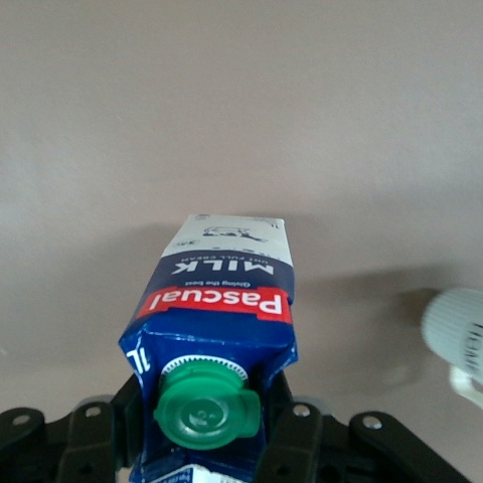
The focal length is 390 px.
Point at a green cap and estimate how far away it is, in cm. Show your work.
Position in the image: (205, 410)
Opposite edges: (158, 405), (260, 405)
Size in the image = 260 - 158 = 102 px
True size ≈ 3.3 cm
Distance = focal length * true size / size in the image = 390 * 3.3 / 102 = 12.6 cm
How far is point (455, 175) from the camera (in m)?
0.414
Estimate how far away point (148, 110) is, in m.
0.377
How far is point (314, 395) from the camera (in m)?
0.432
